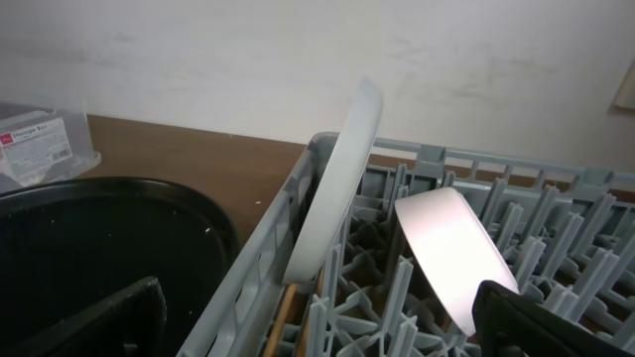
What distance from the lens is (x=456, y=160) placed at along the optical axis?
425 millimetres

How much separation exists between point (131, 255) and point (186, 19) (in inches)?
17.78

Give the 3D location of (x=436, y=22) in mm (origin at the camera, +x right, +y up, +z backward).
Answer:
(194, 249, -512)

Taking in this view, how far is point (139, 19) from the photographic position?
609 millimetres

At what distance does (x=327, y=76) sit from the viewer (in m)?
0.585

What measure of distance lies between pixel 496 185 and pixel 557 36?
0.945ft

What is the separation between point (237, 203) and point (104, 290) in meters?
0.188

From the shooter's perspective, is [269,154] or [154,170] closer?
[154,170]

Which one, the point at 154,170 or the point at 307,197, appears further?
the point at 154,170

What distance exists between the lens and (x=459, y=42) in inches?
20.36

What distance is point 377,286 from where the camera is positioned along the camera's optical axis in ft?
1.017

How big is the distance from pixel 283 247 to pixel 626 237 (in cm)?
34.4

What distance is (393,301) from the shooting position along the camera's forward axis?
244 millimetres

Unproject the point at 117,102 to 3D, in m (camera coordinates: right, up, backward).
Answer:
(-0.433, 0.164, -0.701)

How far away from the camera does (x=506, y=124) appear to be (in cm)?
55.7

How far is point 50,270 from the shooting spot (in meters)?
0.321

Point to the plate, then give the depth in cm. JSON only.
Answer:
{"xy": [337, 178], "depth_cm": 21.1}

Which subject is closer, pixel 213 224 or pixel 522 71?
pixel 213 224
